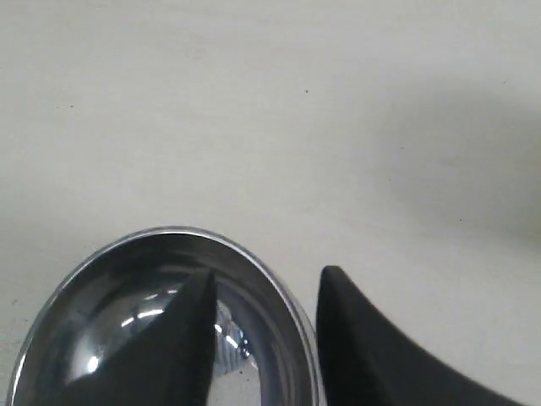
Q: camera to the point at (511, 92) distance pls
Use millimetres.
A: The depth is 296 mm.
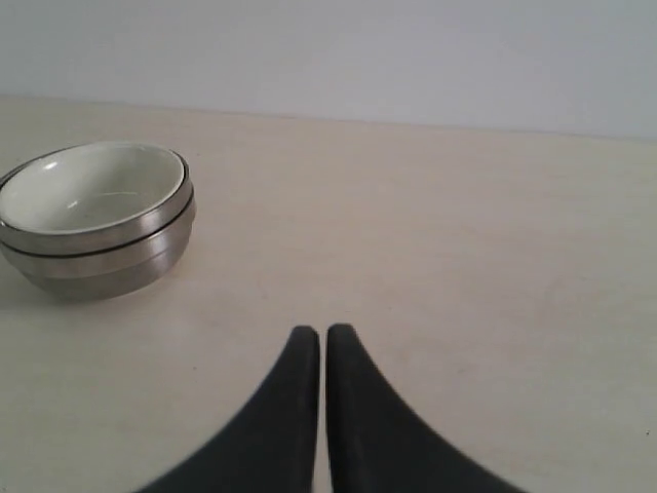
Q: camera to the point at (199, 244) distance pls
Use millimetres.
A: The depth is 444 mm.
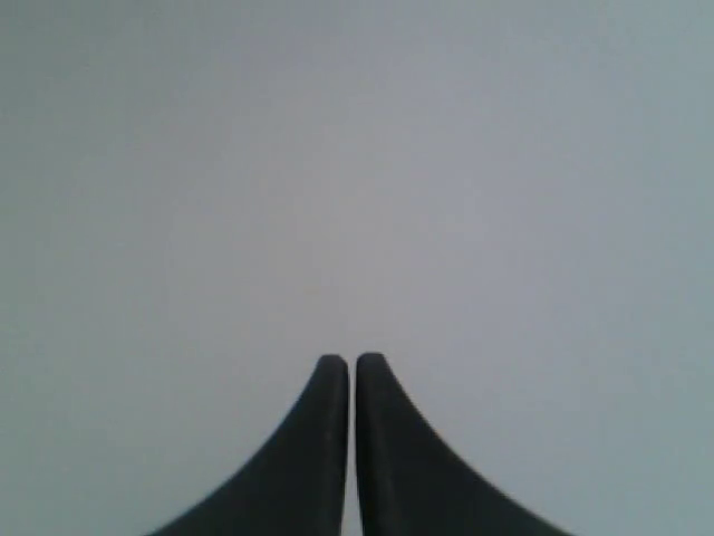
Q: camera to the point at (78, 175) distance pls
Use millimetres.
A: The depth is 390 mm.
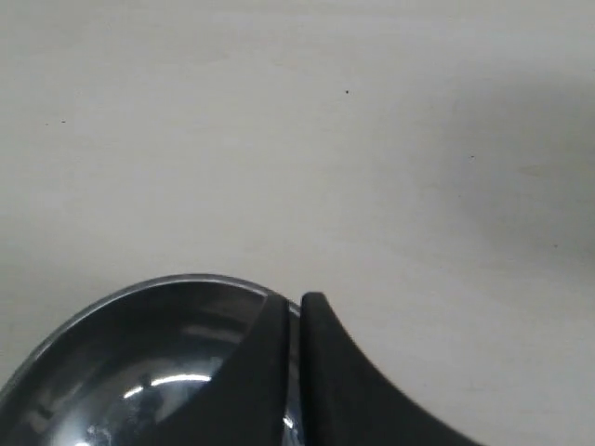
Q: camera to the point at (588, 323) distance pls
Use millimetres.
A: The depth is 205 mm.
